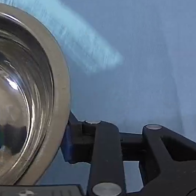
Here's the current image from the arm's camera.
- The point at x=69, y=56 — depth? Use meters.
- 0.234 m.
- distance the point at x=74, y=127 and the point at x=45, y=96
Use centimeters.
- 3.3 cm.
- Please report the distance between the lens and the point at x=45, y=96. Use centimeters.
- 13.7 cm.
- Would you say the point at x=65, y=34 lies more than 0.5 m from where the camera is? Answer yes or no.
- No.
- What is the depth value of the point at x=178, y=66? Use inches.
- 9.1 in.
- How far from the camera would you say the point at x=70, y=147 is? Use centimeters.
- 10.4 cm.
